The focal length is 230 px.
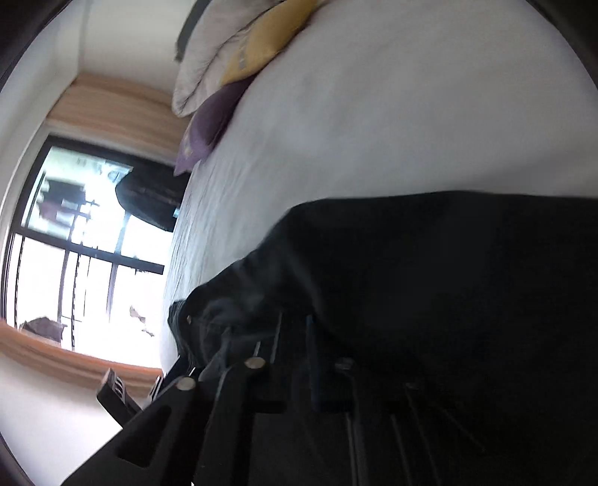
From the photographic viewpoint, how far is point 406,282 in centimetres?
8.9

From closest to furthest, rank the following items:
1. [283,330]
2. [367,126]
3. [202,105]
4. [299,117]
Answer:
[283,330]
[367,126]
[299,117]
[202,105]

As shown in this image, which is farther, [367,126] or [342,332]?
[367,126]

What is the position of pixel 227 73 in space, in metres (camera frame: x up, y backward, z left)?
(0.718, -0.637, 0.281)

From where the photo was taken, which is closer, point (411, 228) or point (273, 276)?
point (411, 228)

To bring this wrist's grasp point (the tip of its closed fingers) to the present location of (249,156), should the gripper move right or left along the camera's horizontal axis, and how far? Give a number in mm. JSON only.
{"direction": "left", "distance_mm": 81}

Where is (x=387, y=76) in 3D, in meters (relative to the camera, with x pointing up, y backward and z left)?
(0.146, -0.129, -0.070)

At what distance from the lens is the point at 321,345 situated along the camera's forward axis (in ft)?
0.299

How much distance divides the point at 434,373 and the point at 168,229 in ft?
6.905

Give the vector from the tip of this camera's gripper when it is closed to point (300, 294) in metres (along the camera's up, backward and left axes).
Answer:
(0.017, 0.000, 0.001)

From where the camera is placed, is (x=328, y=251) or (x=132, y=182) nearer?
(x=328, y=251)

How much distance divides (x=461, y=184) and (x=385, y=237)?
0.045 metres

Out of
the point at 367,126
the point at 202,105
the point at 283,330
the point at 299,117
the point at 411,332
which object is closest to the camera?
the point at 411,332

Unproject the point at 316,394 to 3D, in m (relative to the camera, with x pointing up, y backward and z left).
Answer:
(-0.044, -0.065, -0.005)

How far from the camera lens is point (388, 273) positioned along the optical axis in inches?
3.79

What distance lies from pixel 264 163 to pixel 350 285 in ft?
0.706

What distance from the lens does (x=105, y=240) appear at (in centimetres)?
187.7

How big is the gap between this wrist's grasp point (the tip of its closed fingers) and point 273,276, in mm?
36

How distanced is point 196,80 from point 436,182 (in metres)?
1.589

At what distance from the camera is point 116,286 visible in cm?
229.0

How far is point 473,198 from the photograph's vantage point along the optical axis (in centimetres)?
7.2

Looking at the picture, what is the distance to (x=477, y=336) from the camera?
0.062 m

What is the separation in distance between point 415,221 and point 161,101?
9.039 ft

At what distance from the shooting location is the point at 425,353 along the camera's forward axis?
0.076m

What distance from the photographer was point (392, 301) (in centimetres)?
9.2

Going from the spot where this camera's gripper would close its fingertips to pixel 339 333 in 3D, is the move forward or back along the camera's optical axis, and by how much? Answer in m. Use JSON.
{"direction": "back", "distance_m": 0.028}

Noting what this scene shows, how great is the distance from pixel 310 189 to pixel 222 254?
172 mm
